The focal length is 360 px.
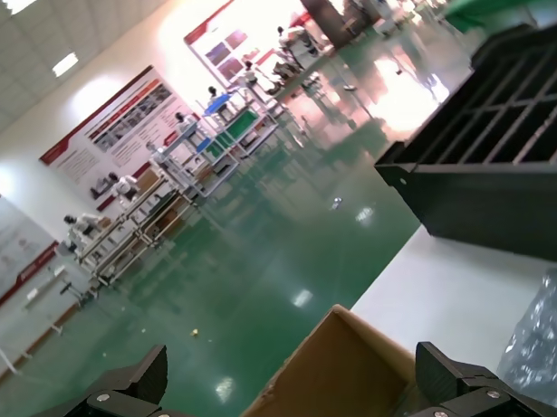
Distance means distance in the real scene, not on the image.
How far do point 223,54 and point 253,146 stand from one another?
1.911 meters

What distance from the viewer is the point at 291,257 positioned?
9.262 ft

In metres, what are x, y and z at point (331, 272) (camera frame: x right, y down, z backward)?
(0.348, 0.419, -2.323)

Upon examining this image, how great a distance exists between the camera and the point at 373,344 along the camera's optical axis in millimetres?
355

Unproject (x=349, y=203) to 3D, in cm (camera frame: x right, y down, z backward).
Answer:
(56.0, -3.6, -282.4)

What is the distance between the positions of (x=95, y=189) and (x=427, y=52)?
5.780 metres

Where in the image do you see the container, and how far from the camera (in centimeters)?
(482, 184), 39.0 centimeters

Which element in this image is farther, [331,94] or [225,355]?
[331,94]

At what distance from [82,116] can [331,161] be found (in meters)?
4.898

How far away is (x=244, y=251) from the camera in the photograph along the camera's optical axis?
3.576 m

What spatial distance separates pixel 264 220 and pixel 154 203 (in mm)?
3030

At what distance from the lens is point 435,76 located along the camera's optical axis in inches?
133.25

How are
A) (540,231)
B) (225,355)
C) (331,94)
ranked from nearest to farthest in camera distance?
1. (540,231)
2. (225,355)
3. (331,94)

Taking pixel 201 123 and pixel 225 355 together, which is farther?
pixel 201 123

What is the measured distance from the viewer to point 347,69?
586.3cm

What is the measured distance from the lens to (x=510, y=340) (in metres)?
0.380

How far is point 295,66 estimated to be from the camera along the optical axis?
4478 mm

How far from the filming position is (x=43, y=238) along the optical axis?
599.8 centimetres
